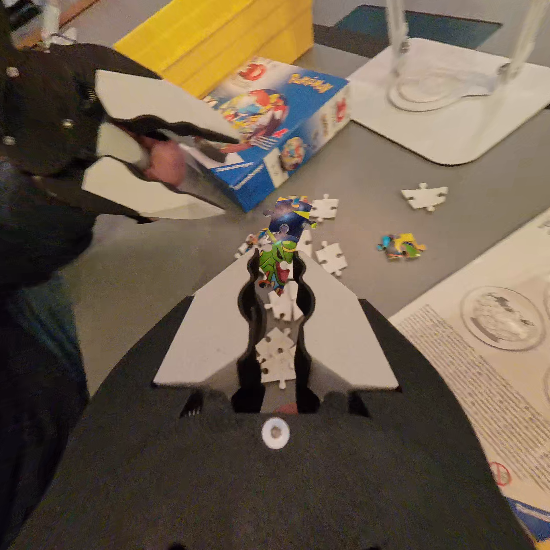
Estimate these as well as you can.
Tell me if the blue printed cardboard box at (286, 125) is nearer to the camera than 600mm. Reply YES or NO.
YES
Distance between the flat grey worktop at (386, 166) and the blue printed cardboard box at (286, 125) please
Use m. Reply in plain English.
The distance from the flat grey worktop at (386, 166) to the blue printed cardboard box at (286, 125) is 0.127m.
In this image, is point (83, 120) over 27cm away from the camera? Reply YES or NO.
NO
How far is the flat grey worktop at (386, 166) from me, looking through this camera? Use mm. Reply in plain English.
The flat grey worktop at (386, 166) has a depth from the camera of 268mm.
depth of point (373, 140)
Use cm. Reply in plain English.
The camera is separated from point (373, 140) by 28.9cm.
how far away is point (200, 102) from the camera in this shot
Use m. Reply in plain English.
Point (200, 102) appears at a camera distance of 0.147m.
